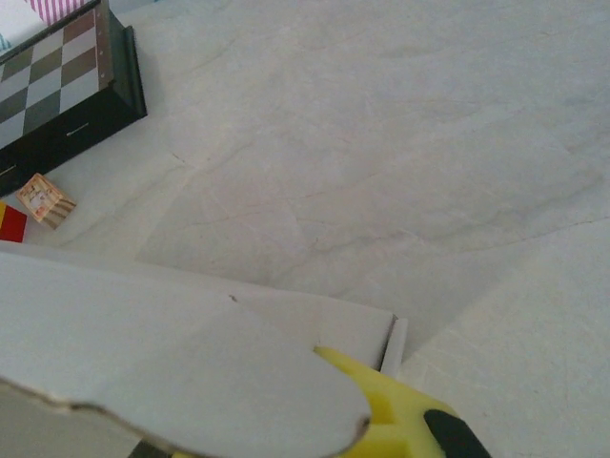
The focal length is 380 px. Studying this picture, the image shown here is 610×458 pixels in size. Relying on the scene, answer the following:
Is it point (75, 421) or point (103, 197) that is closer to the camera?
point (75, 421)

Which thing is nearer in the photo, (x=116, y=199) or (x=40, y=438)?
(x=40, y=438)

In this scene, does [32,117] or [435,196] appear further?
[32,117]

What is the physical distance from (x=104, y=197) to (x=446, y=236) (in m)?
0.27

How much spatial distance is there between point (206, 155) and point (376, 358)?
0.20 metres

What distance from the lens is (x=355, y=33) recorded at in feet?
0.99

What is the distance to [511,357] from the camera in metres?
0.16

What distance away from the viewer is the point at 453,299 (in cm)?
18.3

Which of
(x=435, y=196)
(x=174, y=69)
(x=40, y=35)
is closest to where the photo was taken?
(x=435, y=196)

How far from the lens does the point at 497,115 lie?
0.732 feet

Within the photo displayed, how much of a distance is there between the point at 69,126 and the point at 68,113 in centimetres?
1.4

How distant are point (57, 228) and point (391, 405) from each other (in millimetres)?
332

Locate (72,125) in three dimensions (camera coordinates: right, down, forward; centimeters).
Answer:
(-20.2, -9.3, 33.0)

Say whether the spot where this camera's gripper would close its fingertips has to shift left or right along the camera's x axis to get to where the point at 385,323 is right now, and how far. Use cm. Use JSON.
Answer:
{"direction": "right", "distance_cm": 4.1}

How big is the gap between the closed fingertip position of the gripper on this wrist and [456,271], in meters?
0.12

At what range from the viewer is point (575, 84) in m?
0.22

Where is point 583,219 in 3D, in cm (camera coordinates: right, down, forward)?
(13.8, -0.5, 18.0)

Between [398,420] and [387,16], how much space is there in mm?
317

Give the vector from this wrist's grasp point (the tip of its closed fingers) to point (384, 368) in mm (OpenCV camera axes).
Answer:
(38, 30, 82)

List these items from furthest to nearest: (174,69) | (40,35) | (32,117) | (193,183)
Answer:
1. (40,35)
2. (174,69)
3. (32,117)
4. (193,183)

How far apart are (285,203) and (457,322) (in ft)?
0.41

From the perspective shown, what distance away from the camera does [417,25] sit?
282mm

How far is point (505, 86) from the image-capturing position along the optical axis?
0.23m

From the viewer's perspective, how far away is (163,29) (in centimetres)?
41.8

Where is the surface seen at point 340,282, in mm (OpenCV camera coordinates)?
(22, 29, 207)

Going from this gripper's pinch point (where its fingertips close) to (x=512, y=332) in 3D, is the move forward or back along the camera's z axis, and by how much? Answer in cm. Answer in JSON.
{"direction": "forward", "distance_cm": 7.5}

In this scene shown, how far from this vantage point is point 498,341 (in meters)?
0.17
